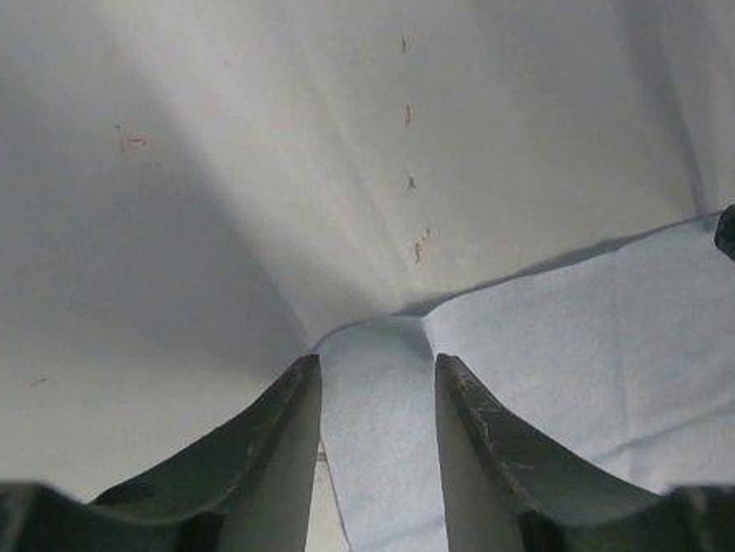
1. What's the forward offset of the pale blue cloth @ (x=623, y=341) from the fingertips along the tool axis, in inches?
0.7
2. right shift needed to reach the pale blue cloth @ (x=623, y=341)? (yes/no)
yes
